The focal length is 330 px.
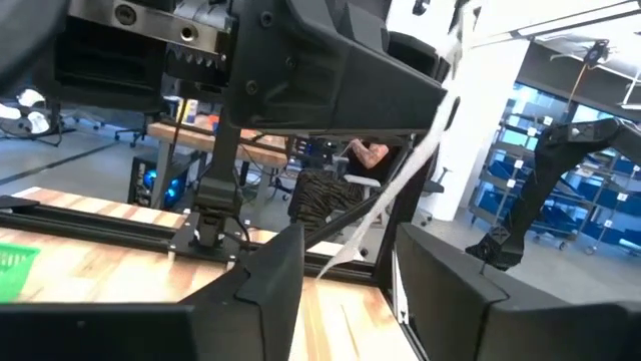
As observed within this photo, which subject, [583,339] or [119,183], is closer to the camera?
[583,339]

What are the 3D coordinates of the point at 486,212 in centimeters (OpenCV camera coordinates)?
(220.7, 38.7, 435.3)

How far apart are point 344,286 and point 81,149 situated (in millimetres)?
3931

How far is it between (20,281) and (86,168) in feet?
10.534

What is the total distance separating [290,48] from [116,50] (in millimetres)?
62

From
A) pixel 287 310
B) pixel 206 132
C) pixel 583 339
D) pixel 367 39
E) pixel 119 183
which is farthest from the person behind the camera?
pixel 119 183

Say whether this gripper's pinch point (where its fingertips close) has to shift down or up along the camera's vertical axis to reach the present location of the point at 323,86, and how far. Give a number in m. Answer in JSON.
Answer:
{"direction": "up", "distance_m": 0.052}

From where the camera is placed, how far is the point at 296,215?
2276 mm

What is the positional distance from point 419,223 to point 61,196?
366.5cm

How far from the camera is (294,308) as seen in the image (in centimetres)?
8.8

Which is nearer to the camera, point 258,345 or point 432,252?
point 258,345

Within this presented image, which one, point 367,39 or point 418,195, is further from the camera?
point 418,195

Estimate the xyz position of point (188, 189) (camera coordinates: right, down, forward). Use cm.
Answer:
(-107.6, 4.5, 260.3)

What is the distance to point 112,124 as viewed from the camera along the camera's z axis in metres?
4.173

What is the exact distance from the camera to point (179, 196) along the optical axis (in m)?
2.402

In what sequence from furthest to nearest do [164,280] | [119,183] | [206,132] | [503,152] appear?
[503,152] → [119,183] → [206,132] → [164,280]

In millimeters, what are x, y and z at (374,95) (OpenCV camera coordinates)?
(16, -28, 102)

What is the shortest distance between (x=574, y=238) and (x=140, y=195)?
5.467m

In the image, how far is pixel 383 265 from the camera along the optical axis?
66.5 cm

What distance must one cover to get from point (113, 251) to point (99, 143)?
13.355ft

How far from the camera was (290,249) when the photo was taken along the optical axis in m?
0.084

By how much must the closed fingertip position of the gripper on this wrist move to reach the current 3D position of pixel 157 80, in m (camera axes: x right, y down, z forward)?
(-0.072, -0.058, 0.011)

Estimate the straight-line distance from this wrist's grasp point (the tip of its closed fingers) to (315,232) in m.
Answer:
0.533

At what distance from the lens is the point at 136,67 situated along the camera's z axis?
0.119 metres

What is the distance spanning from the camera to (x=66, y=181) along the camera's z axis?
2.682 metres

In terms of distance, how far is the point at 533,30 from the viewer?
2.969m

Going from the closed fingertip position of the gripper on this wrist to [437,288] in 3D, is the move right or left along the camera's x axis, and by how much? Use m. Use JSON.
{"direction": "right", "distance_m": 0.017}
